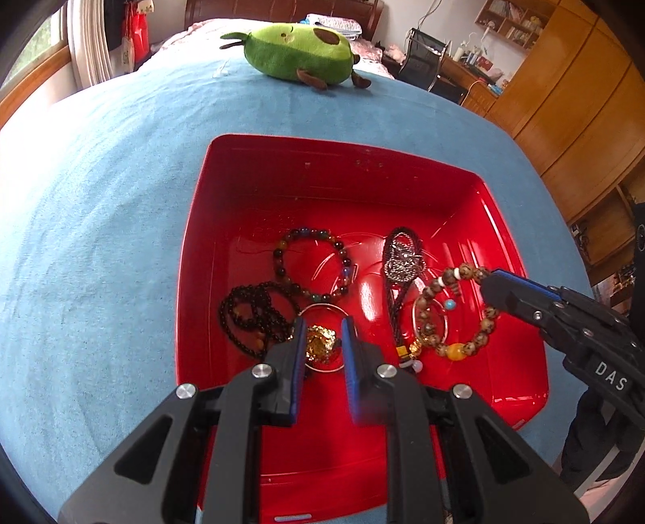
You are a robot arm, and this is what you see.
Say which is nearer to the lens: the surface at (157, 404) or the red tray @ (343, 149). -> surface at (157, 404)
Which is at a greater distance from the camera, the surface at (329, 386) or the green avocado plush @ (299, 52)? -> green avocado plush @ (299, 52)
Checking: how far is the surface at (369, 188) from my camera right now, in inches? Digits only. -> 8.5
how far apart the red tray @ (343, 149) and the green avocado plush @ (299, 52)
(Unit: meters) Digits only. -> 0.250
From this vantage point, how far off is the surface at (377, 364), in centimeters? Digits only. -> 8.7
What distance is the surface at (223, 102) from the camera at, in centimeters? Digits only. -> 26.6
